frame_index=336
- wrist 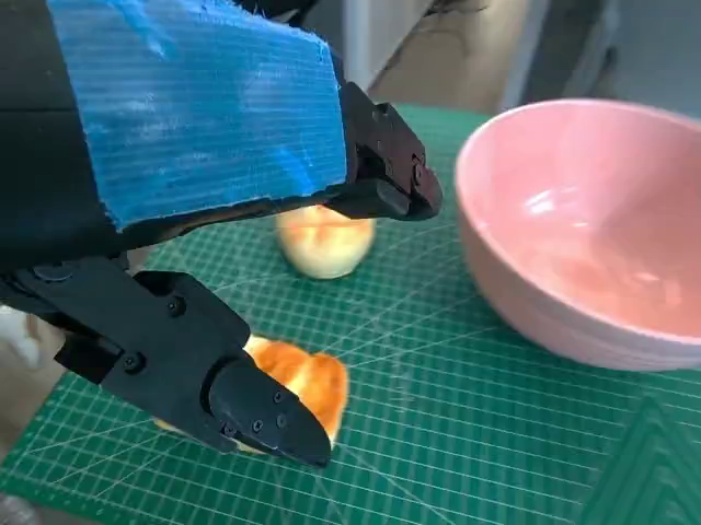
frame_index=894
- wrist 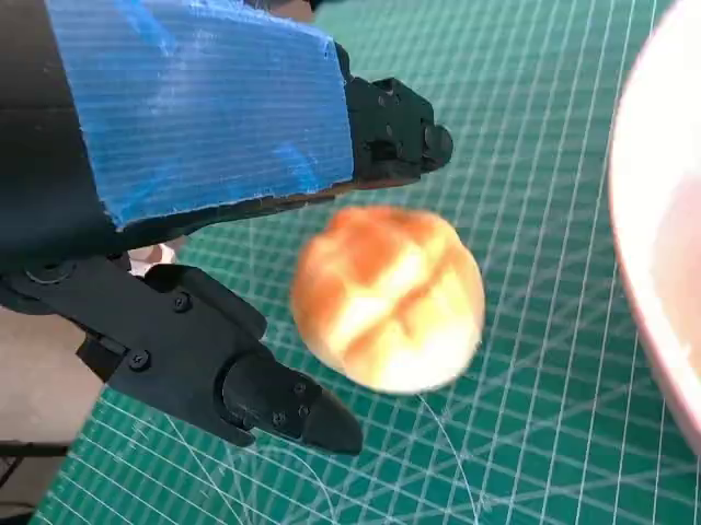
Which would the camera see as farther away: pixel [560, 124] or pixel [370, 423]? pixel [560, 124]
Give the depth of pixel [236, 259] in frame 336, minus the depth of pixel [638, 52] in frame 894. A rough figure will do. 13 cm
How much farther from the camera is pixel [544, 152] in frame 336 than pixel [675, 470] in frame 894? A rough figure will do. 18 cm
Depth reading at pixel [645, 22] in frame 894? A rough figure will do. roughly 22 cm
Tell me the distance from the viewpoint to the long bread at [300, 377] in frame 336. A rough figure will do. roughly 22 cm
